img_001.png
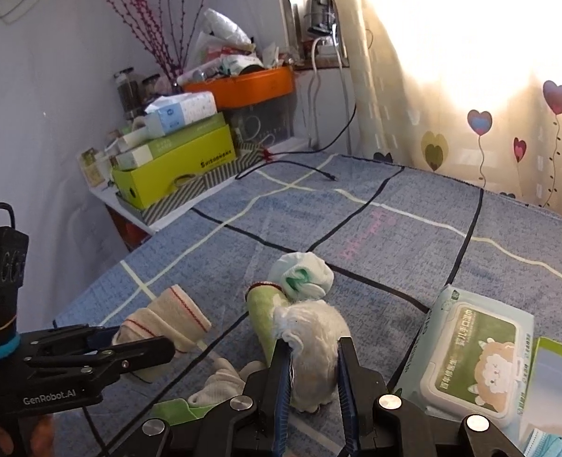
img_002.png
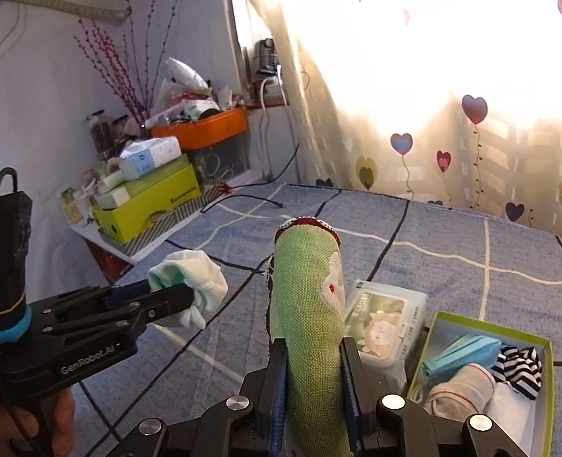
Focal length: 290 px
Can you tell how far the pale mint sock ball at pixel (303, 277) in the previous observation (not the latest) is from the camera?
261 millimetres
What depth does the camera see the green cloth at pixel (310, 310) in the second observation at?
108 millimetres
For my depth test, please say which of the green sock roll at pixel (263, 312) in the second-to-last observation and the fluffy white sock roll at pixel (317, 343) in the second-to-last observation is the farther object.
the green sock roll
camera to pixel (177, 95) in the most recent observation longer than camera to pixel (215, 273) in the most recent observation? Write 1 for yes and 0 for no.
1
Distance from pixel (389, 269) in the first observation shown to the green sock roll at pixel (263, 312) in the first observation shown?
159 millimetres
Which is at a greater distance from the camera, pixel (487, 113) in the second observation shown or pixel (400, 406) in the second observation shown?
pixel (487, 113) in the second observation shown
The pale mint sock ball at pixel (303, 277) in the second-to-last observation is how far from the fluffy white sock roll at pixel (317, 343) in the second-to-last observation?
162 millimetres
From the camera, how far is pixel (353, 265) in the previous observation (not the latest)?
319 millimetres
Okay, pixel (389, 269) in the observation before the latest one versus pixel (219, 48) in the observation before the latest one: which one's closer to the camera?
pixel (389, 269) in the observation before the latest one
